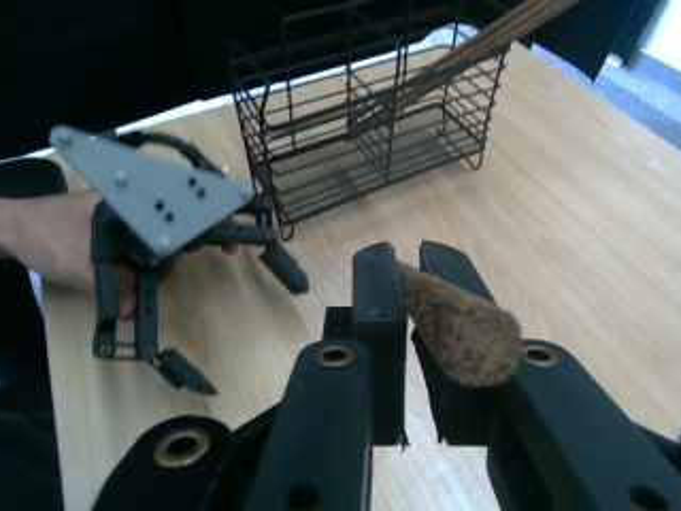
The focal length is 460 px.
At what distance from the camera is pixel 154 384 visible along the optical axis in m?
0.321

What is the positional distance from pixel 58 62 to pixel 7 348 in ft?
2.789

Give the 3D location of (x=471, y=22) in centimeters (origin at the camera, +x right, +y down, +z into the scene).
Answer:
(46.2, -82.2, 160.0)

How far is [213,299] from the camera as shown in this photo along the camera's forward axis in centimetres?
36.4

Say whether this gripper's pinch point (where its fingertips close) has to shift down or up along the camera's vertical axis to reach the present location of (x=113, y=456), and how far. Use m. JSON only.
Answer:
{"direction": "down", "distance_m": 0.118}

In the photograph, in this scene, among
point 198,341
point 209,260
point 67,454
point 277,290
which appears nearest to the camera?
point 67,454

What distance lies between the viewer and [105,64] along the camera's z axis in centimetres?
114.8

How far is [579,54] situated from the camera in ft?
4.397

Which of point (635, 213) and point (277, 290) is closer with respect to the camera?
point (277, 290)

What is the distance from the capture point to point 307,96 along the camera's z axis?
21.00 inches

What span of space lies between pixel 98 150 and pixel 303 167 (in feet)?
0.799

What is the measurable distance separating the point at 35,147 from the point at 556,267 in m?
1.317

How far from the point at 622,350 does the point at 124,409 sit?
0.344 m

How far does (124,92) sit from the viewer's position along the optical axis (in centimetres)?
122.6

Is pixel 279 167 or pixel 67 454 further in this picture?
pixel 279 167

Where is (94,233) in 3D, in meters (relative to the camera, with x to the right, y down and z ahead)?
(-0.138, -0.013, 0.266)

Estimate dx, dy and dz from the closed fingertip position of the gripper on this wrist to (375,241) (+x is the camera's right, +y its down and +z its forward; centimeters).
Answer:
(1.6, -1.8, 28.3)

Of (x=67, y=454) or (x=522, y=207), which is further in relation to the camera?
(x=522, y=207)

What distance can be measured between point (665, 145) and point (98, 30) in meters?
1.161

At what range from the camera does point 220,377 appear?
1.054 ft

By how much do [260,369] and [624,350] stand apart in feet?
0.847

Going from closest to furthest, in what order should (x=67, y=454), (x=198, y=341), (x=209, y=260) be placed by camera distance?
(x=67, y=454) → (x=198, y=341) → (x=209, y=260)

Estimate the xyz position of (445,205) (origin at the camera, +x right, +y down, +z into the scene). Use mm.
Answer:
(96, -46, 418)

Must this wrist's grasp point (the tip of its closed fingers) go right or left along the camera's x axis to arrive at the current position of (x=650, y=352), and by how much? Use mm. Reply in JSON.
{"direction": "right", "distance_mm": 206}

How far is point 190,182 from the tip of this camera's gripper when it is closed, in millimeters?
177

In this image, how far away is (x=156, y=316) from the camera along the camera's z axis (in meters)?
0.282

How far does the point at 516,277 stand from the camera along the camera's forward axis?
36.2cm
